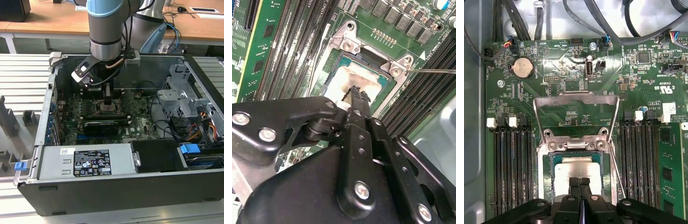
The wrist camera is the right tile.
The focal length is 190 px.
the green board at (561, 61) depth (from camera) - 19 cm
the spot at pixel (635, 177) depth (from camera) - 18 cm
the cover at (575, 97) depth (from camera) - 13 cm
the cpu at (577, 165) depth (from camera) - 17 cm
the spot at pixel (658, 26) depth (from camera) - 21 cm
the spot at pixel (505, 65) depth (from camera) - 19 cm
